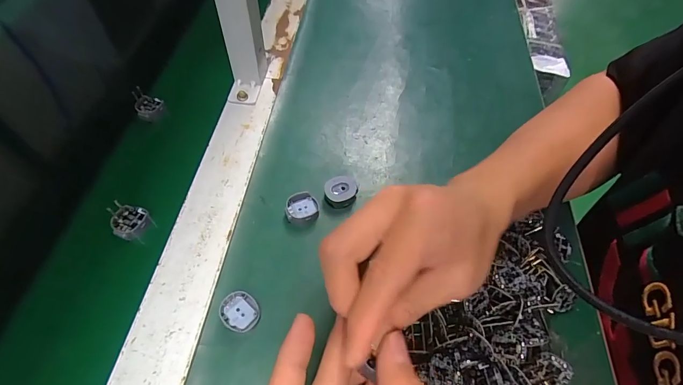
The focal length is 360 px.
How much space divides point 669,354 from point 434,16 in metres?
0.44

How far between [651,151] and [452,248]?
0.593ft

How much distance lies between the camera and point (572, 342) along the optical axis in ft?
0.86

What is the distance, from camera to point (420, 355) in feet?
0.77

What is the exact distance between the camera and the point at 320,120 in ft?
1.23

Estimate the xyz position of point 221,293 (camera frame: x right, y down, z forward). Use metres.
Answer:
(-0.091, 0.076, 0.271)

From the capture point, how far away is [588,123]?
286 millimetres

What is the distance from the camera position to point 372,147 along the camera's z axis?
35.8cm

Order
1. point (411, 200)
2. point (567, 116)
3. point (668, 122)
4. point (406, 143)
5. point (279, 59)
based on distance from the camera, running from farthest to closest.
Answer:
point (279, 59), point (406, 143), point (567, 116), point (668, 122), point (411, 200)

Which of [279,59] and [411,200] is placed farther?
[279,59]

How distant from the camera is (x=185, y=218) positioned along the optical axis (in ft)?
1.00

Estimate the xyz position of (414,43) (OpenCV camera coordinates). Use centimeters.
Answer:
(9.2, -18.8, 45.2)

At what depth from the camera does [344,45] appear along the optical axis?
1.495ft

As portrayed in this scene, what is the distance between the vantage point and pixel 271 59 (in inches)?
16.64

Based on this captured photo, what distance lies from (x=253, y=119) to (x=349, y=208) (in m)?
0.14

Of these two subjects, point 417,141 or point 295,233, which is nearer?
point 295,233

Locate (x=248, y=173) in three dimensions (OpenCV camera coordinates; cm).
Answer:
(-8.7, -1.7, 33.5)

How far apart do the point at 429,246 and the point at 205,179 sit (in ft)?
0.75

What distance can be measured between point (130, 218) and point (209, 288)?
100mm

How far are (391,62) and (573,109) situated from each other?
20.3 centimetres

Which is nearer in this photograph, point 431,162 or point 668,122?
point 668,122

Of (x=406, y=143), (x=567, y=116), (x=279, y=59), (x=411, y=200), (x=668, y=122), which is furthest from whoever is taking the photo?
(x=279, y=59)

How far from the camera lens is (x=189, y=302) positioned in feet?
0.88
